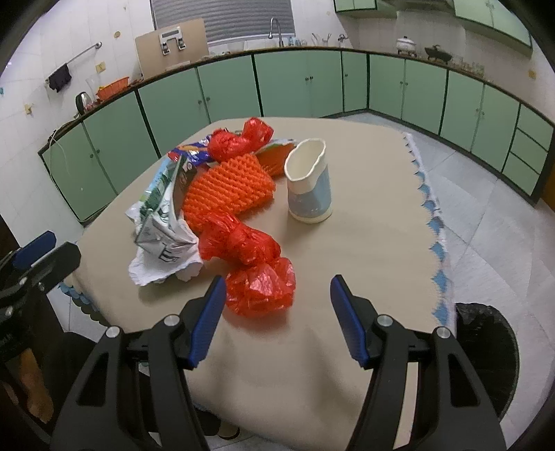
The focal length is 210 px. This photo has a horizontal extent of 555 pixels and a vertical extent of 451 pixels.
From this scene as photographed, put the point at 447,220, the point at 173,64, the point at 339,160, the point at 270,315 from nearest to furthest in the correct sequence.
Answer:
the point at 270,315, the point at 339,160, the point at 447,220, the point at 173,64

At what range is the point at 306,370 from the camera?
130 millimetres

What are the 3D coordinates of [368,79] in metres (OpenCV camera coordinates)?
(0.974, -1.617, 1.771)

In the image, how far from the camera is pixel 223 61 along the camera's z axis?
3.673 feet

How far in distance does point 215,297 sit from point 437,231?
0.770ft

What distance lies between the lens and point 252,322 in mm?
163

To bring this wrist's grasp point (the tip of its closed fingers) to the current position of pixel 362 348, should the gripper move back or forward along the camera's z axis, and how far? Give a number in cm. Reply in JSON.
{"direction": "back", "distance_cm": 6.7}

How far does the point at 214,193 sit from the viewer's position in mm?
232

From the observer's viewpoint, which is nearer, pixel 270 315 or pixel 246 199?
pixel 270 315

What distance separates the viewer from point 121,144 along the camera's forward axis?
43.04 inches

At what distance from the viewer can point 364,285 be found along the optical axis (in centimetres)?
17.3

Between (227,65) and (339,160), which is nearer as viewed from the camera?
(339,160)

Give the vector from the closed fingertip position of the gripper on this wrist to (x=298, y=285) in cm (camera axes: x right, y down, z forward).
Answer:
(1.5, 1.5, 5.4)

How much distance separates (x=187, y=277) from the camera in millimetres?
188

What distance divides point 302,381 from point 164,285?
163 mm

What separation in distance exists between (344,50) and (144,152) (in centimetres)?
198.7

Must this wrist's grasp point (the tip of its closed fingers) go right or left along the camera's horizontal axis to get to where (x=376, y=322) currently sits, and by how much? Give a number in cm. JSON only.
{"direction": "right", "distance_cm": 3.6}

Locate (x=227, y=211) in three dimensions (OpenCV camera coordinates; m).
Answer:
(-0.058, -0.017, 0.232)

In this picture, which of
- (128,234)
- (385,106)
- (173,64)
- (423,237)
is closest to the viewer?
(423,237)

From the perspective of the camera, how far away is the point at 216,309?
0.100m

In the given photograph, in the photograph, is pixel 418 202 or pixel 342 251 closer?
pixel 342 251

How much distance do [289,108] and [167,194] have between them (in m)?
1.727

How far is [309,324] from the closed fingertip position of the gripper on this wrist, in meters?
0.054

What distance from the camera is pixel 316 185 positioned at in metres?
0.189

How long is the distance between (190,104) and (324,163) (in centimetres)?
145.2

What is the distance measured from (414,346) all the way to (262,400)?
0.117 m

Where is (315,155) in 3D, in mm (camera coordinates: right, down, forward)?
(36, -72, 202)
